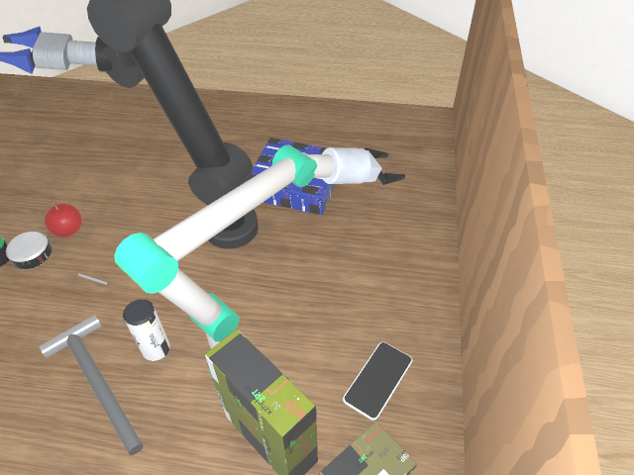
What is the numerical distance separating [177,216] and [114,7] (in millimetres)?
520

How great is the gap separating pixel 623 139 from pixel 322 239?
7.065ft

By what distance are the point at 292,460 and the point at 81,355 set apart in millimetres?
460

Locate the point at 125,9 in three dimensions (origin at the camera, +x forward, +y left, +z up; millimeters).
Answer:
(833, 295, 352)

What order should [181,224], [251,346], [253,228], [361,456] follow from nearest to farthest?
1. [181,224]
2. [251,346]
3. [361,456]
4. [253,228]

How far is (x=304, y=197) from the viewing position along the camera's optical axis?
1.223 meters

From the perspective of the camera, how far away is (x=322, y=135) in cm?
144.2

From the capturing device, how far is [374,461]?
86.5cm

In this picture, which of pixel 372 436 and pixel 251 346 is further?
pixel 372 436

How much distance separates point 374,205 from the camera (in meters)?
1.269

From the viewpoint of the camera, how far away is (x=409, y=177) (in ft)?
4.362

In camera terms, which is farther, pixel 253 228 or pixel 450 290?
pixel 253 228

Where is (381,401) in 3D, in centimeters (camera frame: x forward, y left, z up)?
(94.5, -11.3, -28.6)

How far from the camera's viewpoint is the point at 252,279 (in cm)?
113.2

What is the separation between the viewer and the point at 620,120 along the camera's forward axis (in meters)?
2.765

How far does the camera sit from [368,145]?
1410 millimetres

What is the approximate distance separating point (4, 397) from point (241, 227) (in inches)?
21.41

